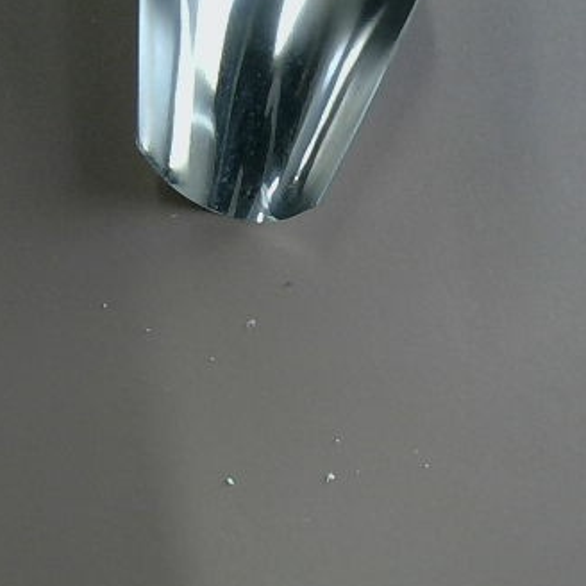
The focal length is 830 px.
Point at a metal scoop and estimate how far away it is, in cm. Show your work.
Position in the image: (272, 25)
Opposite edges: (140, 74), (383, 74)
Size in the image = 383 - 140 = 243 px
Physical size ~ 8.5 cm
Distance = focal length * physical size / size in the image = 830 * 8.5 / 243 = 29.0 cm
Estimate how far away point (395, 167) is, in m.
0.322
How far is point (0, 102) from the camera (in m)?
0.311
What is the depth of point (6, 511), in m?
0.321
